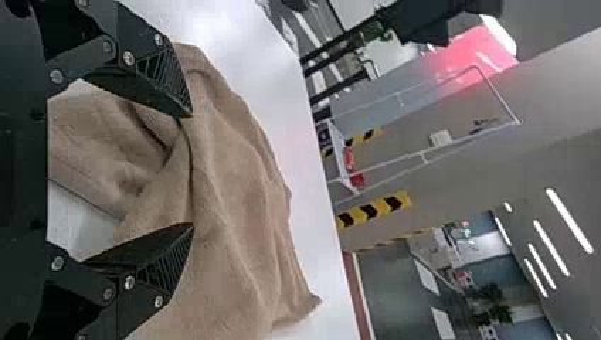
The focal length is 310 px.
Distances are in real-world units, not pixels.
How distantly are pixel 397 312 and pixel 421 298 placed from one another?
6.248 ft

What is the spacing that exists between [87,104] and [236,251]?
178 mm

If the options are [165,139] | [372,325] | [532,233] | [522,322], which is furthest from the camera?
[522,322]

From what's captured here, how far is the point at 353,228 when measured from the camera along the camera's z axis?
2.453 meters

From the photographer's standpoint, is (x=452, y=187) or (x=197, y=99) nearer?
(x=197, y=99)

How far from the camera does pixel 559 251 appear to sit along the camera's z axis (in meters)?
6.419

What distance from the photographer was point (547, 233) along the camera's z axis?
21.749 feet

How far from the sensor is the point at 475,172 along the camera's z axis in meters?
2.007

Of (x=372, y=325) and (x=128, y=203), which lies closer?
(x=128, y=203)

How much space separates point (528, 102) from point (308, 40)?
4.131m

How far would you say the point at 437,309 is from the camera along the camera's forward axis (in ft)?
20.330

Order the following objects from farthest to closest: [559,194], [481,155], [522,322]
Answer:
[522,322]
[559,194]
[481,155]

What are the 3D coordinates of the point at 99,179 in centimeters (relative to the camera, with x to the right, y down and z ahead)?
(-16.0, 0.8, 23.8)

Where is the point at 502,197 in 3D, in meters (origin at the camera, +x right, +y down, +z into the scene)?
(1.533, 0.225, 2.372)

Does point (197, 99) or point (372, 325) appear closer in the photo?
point (197, 99)

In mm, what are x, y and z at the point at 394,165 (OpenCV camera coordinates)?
(679, -28, 2332)

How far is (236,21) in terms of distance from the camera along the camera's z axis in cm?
63.3

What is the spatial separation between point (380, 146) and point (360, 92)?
64.7cm

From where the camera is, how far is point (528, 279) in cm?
1157.2

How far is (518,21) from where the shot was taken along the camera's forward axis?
3.928m

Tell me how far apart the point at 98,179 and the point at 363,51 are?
11.188m

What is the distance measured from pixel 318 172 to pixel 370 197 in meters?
1.683

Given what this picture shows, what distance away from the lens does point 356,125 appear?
8.675 feet
